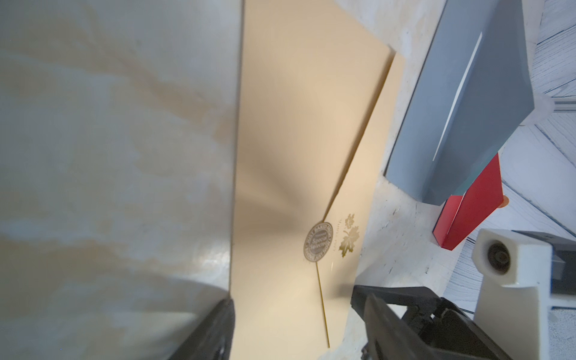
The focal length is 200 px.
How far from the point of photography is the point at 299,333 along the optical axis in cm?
13.4

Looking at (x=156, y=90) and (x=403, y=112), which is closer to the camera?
(x=156, y=90)

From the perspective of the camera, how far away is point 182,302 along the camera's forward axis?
7.6cm

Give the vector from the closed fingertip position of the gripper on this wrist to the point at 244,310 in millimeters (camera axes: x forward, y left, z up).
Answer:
(1, 25, -3)

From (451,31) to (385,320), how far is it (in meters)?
0.196

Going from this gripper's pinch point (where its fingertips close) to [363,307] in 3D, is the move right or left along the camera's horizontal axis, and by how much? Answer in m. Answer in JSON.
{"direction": "right", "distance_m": 0.056}

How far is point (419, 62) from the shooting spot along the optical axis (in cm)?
13.7

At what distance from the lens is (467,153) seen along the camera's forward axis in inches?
8.61

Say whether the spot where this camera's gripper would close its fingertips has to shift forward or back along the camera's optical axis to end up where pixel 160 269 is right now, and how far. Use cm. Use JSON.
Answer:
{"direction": "back", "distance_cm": 2.7}

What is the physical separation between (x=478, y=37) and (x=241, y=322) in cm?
29.8

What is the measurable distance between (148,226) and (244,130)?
1.66 inches

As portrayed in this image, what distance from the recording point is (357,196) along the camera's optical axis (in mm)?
133

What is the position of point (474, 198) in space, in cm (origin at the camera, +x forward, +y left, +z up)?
(38.2, -34.1, -1.3)

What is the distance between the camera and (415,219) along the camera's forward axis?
0.765 feet

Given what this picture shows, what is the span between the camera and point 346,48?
0.304 feet

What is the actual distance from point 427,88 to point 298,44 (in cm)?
13.0

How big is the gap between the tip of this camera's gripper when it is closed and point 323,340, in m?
0.093

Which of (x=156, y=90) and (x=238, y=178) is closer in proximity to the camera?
(x=156, y=90)

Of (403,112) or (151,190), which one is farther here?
(403,112)

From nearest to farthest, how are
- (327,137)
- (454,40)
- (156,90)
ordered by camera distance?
(156,90)
(327,137)
(454,40)

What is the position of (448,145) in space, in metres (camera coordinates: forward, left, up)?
(0.228, -0.174, 0.049)

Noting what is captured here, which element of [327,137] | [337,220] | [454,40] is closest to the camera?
[327,137]

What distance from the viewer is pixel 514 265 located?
12.0 centimetres

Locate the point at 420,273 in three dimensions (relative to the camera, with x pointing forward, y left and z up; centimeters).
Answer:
(32.6, -20.3, -12.5)

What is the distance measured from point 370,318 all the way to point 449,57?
0.197m

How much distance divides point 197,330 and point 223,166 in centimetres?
5.5

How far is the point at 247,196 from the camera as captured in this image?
0.081 metres
